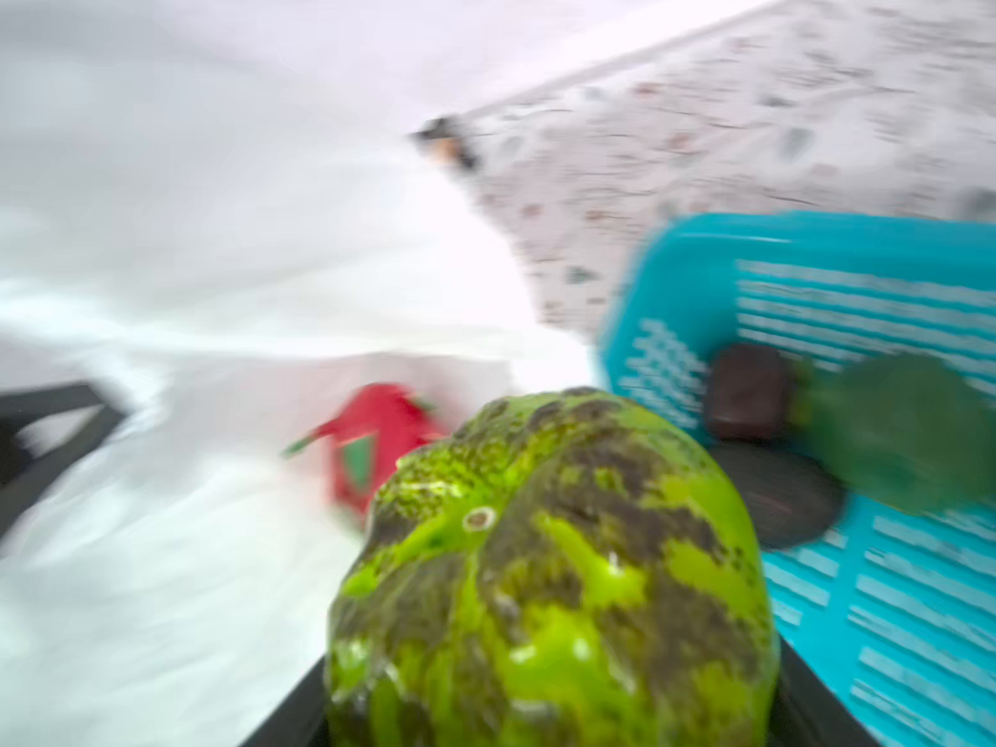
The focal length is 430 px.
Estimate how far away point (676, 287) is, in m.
0.234
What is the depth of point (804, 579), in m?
0.243
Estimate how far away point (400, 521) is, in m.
0.072
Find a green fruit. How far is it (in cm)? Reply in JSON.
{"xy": [550, 587], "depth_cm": 5.5}
